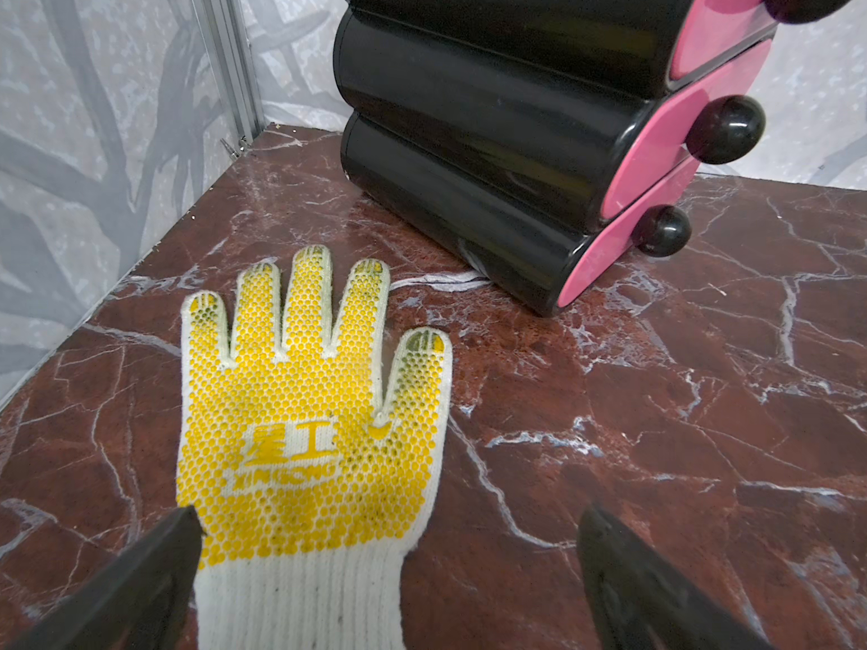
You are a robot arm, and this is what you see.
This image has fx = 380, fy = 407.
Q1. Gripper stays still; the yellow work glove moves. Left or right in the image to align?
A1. Right.

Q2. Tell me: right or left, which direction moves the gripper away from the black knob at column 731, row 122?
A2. Left.

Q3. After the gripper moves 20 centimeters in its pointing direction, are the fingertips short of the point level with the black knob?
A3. No.

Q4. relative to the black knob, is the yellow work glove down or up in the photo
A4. Down.

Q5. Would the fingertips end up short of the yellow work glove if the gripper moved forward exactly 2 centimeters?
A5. Yes.

